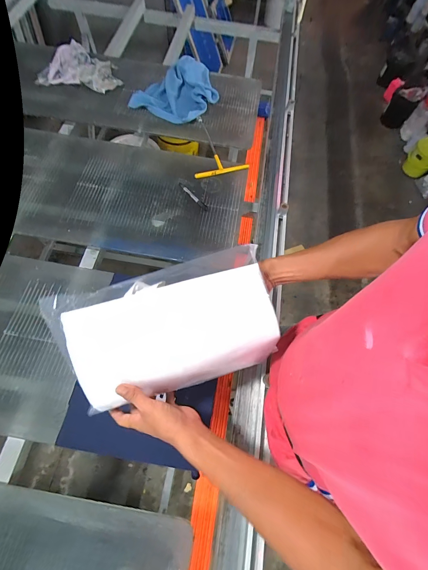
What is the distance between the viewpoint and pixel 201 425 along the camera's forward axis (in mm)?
403

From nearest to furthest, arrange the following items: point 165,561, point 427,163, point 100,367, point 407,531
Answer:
1. point 407,531
2. point 100,367
3. point 165,561
4. point 427,163

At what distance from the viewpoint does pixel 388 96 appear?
6.519 feet

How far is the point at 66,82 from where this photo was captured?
1014 millimetres

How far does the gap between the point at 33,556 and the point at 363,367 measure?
25.65 inches

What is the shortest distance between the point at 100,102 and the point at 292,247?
117.0cm

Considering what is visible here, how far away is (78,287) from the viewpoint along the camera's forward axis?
2.187ft

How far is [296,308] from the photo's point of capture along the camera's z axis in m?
1.46

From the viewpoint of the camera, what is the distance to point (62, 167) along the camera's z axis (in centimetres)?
83.6

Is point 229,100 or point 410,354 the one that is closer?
point 410,354

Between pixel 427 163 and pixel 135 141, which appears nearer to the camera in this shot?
pixel 135 141

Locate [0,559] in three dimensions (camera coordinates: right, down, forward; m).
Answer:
(-0.376, 0.486, 0.461)

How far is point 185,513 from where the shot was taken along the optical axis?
3.497ft

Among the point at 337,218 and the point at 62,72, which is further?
the point at 337,218

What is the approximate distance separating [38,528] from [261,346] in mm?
528

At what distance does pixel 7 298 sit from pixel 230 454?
0.65 m

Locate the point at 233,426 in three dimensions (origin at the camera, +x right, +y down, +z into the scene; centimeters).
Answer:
(4.3, 30.5, 56.4)

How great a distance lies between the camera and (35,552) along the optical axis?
466 mm

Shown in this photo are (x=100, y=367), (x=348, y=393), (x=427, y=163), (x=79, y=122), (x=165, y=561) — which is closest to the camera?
(x=348, y=393)

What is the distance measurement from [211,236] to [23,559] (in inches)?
30.06

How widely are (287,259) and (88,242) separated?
0.55 metres

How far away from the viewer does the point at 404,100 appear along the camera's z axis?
5.567 ft

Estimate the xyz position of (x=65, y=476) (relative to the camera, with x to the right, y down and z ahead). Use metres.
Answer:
(-0.625, 0.806, 1.094)
